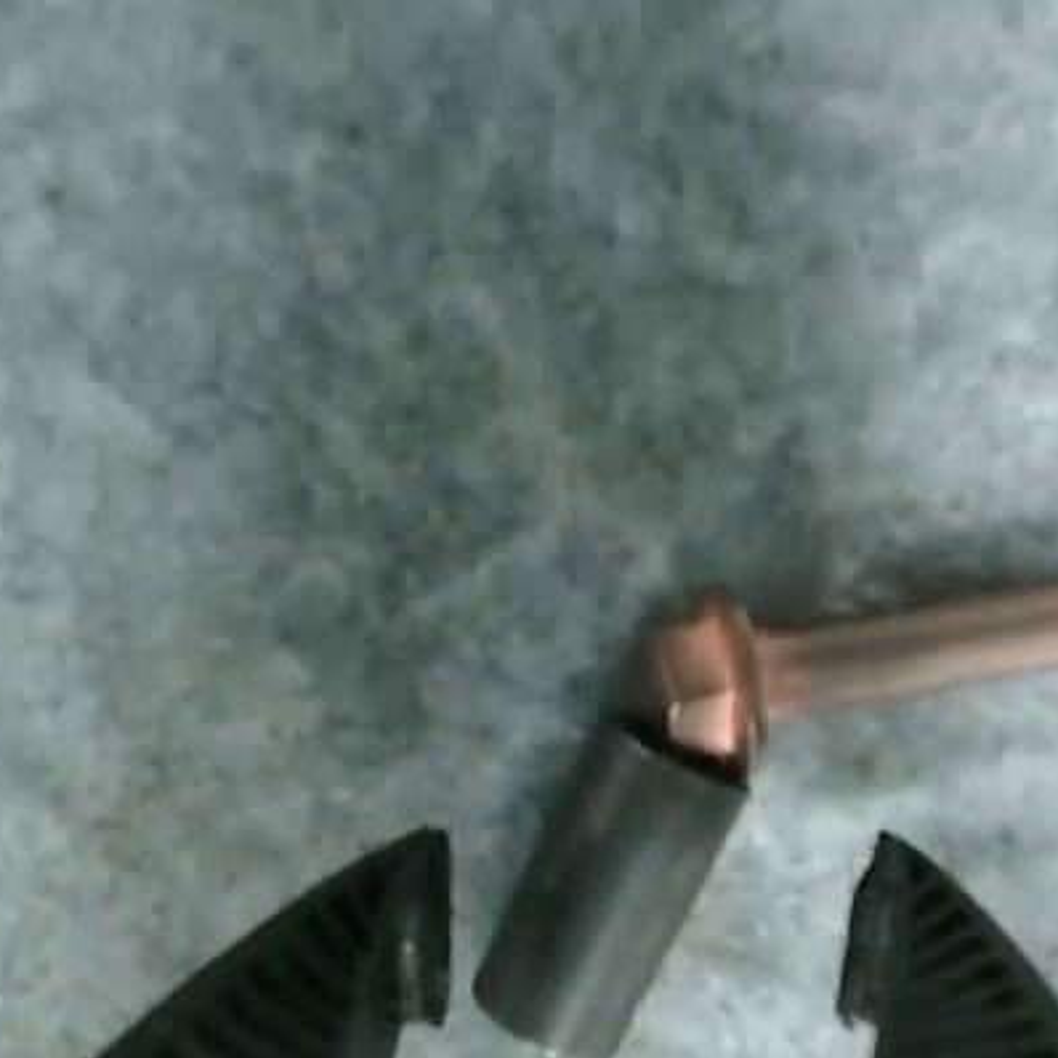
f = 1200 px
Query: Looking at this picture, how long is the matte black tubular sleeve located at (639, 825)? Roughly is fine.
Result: That's around 3 cm.
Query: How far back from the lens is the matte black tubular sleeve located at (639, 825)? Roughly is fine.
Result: Estimated at 12 cm.
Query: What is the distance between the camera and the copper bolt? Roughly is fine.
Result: It's about 12 cm away.
